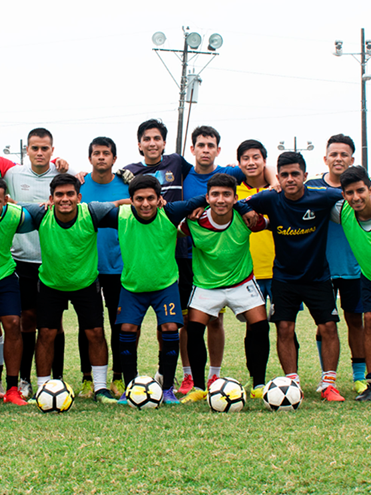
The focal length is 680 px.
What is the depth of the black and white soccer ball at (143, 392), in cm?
490.2
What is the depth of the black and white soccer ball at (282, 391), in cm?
471.7
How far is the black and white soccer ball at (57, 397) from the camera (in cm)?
478.9
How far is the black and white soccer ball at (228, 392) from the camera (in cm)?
468.8
